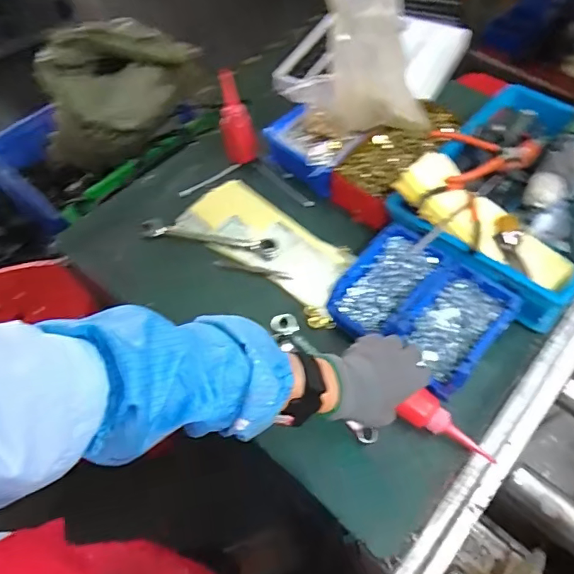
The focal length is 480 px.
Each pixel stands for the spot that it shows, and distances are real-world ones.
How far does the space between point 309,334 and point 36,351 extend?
1.344 ft

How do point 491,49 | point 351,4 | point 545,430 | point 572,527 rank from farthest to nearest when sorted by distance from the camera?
point 491,49, point 545,430, point 351,4, point 572,527

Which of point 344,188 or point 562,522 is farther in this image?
point 344,188

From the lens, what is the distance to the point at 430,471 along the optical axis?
1.819 feet

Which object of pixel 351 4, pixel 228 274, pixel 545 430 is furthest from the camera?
pixel 545 430

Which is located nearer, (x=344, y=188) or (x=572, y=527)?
(x=572, y=527)

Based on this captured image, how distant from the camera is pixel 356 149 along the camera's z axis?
30.79 inches

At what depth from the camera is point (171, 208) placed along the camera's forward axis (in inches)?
32.30

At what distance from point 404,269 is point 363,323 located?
0.096 meters

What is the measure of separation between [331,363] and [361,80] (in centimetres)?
49.5

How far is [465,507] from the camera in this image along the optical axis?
552mm

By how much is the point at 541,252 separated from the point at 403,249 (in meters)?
0.197

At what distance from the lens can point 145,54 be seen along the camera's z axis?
1366 mm

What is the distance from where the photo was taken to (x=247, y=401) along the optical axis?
0.397 meters

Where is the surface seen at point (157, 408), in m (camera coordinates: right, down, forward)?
(-0.086, 0.082, 0.340)

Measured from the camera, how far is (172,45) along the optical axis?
53.67 inches

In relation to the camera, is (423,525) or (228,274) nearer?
(423,525)

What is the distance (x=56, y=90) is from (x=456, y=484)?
1.427 meters

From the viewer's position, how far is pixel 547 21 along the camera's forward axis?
4.929ft

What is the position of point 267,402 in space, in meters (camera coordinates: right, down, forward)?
(-0.014, 0.095, 0.404)

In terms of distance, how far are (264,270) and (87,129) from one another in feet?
3.046

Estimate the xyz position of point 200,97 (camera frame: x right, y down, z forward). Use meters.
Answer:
(-0.243, -0.552, 1.413)

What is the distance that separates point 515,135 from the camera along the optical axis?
759 millimetres
